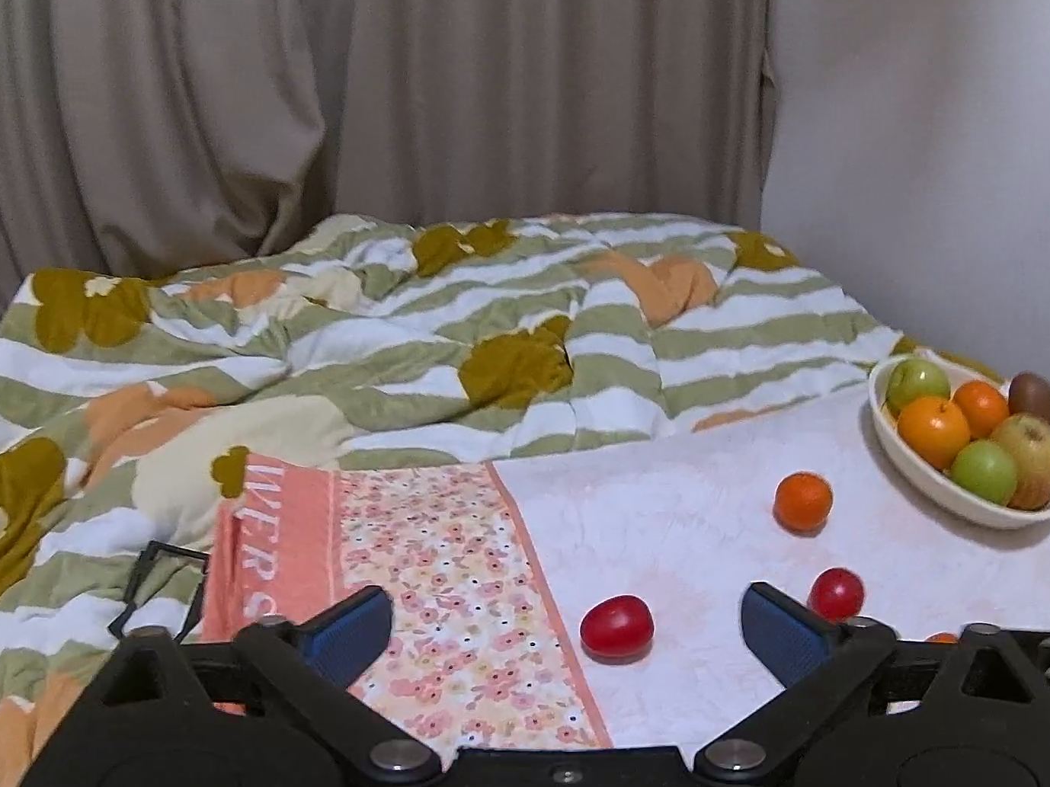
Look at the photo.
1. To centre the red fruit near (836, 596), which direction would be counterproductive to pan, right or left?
Left.
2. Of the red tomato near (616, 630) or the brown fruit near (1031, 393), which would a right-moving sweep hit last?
The brown fruit.
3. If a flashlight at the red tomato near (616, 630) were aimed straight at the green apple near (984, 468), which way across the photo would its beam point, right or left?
Right.
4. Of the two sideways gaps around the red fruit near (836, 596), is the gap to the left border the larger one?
Yes.
